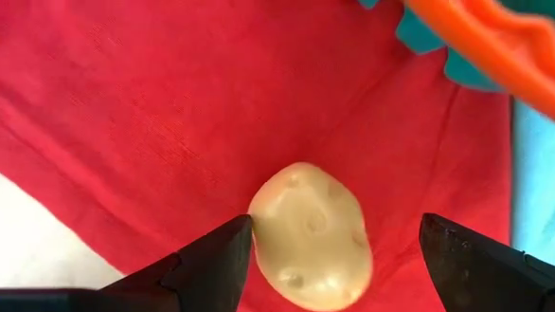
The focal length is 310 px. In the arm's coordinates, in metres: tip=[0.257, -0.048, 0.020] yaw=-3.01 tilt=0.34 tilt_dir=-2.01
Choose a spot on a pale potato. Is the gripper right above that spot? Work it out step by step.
Pale potato: at (312, 236)
Spot straight below the gripper: (328, 227)
Gap right in the image ~ -0.007 m
Gap up in the image ~ -0.002 m
Image right, in the arm's axes = (cos(yaw), sin(yaw)) = (cos(-3.01), sin(-3.01)) = (-0.991, -0.131)
Image up, in the arm's axes = (-sin(yaw), cos(yaw)) = (0.131, -0.991)
Move = gap right * image right + gap up * image up = -0.007 * (-0.991, -0.131) + (-0.002) * (0.131, -0.991) = (0.007, 0.003) m
Goal = tip + move = (0.257, -0.048) + (0.007, 0.003) = (0.264, -0.045) m
Distance to move = sqrt(0.007**2 + 0.003**2) = 0.008 m
Lined up (within 0.02 m)? 0.008 < 0.02, so yes
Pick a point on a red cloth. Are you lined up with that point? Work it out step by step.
Red cloth: at (136, 113)
Spot straight below the gripper: (328, 227)
Gap right in the image ~ -0.070 m
Gap up in the image ~ 0.042 m
Image right, in the arm's axes = (cos(yaw), sin(yaw)) = (cos(-3.01), sin(-3.01)) = (-0.991, -0.131)
Image up, in the arm's axes = (-sin(yaw), cos(yaw)) = (0.131, -0.991)
Move = gap right * image right + gap up * image up = -0.070 * (-0.991, -0.131) + 0.042 * (0.131, -0.991) = (0.075, -0.032) m
Goal = tip + move = (0.257, -0.048) + (0.075, -0.032) = (0.332, -0.080) m
Distance to move = sqrt(0.075**2 + (-0.032)**2) = 0.082 m
Lined up (within 0.02 m)? 0.082 >= 0.02, so no
